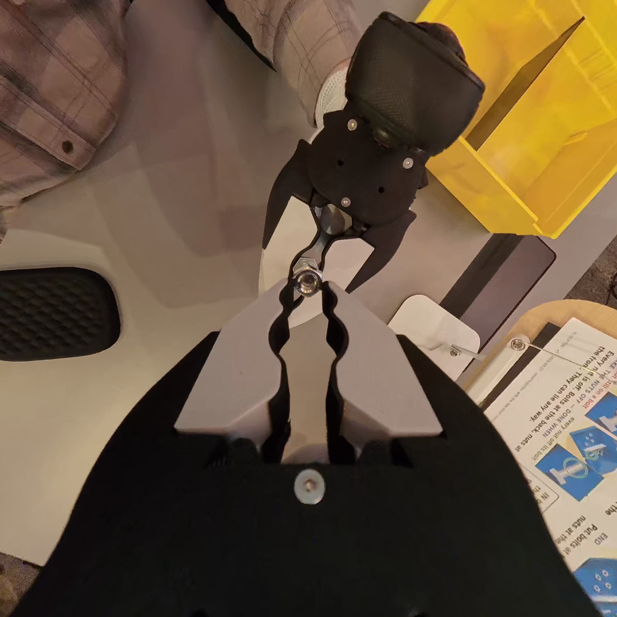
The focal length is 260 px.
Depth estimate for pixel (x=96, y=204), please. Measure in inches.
13.9
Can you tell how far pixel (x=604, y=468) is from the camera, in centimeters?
22.1
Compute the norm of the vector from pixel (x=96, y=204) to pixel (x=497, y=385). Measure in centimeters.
54.0
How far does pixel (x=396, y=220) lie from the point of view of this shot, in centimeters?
17.0
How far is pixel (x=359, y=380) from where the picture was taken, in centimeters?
7.6
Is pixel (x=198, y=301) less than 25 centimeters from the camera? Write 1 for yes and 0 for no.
0
